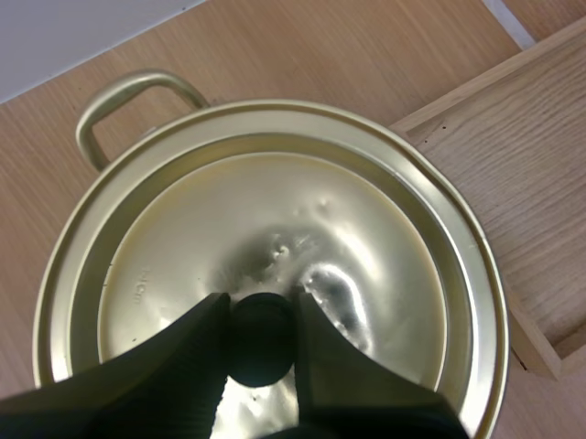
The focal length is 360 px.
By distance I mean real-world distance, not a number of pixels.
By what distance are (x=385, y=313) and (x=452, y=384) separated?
3.6cm

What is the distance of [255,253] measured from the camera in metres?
0.141

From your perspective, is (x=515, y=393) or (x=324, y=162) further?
(x=515, y=393)

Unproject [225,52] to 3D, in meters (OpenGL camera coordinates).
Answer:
(-0.049, 0.111, -0.236)

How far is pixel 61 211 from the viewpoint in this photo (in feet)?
0.705

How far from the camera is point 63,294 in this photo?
132 millimetres

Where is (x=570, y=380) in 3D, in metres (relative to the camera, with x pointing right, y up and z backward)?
(0.156, -0.094, -0.203)

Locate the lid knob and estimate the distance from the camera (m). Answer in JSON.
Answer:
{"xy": [261, 351], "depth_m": 0.114}

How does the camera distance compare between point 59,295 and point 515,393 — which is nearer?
point 59,295

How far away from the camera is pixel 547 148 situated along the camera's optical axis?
21.9cm

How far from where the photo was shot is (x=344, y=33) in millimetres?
240

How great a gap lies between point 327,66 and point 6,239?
0.742 feet

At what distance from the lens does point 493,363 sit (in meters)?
0.129

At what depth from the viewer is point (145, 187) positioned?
138 mm

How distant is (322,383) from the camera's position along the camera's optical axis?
6.3 cm

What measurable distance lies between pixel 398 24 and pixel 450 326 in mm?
205

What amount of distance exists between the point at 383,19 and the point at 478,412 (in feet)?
0.778

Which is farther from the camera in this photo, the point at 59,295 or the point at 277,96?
the point at 277,96
